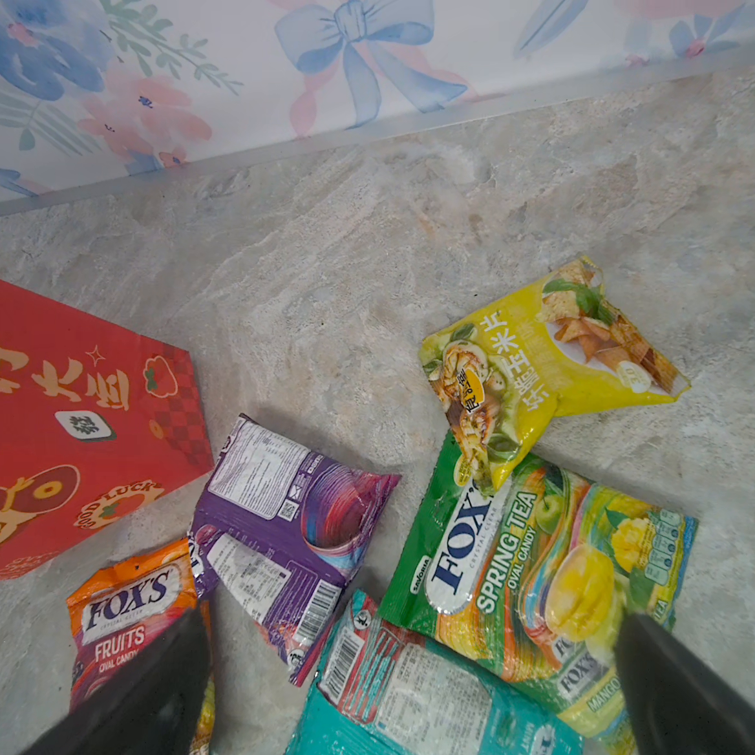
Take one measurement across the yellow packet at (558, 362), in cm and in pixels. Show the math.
Real size: about 13.3 cm
Endpoints: (448, 417), (635, 325)
Size in pixels = sqrt((635 - 448)^2 + (417 - 325)^2) = 208 px
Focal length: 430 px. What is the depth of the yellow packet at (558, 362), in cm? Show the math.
Depth = focal length * real size / size in pixels = 430 * 13.3 / 208 = 27.5 cm
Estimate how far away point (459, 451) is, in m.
0.310
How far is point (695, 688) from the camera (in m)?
0.075
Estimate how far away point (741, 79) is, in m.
0.346
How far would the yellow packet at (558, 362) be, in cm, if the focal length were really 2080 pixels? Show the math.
Depth = focal length * real size / size in pixels = 2080 * 13.3 / 208 = 133.0 cm
